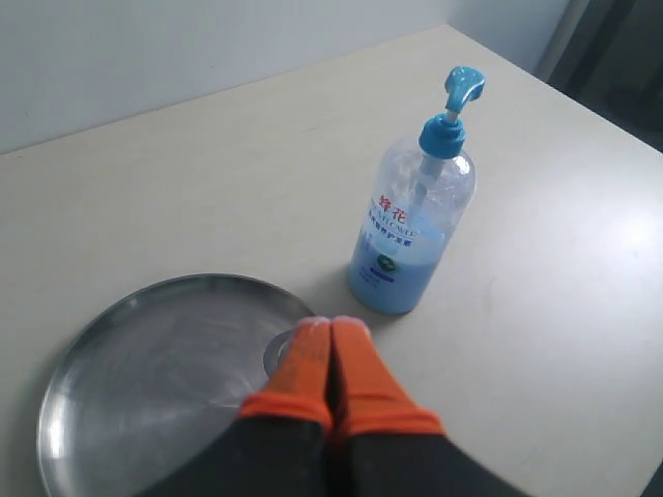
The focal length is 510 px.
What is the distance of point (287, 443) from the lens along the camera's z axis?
7.0 centimetres

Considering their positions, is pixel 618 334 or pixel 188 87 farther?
pixel 188 87

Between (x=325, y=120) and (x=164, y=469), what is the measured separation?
1.658 feet

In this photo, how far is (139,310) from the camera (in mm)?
484

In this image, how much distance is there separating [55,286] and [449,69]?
0.712 meters

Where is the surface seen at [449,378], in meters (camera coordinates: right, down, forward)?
(0.116, 0.149, 0.499)

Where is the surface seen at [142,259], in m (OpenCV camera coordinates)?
(-0.196, 0.035, 0.535)

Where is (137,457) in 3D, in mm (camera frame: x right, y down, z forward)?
(-153, 184, 409)

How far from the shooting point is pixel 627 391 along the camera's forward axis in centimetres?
52.1

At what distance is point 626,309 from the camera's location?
0.594 m

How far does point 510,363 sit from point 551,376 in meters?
0.042

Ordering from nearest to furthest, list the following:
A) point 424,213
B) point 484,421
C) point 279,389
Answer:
point 279,389, point 424,213, point 484,421

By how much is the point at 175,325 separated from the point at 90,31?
13.79 inches

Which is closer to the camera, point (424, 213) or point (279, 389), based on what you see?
point (279, 389)

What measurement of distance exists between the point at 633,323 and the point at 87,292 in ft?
1.921

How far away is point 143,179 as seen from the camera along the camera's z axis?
612 mm

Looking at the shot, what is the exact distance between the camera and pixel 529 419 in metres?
0.484

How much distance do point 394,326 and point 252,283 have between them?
15.3cm

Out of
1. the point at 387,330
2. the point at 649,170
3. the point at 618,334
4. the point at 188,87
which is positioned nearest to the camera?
the point at 387,330

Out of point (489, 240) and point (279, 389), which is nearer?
point (279, 389)

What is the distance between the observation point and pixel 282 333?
1.643ft

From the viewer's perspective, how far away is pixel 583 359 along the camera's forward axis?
538mm

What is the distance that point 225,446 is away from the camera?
6.9 centimetres
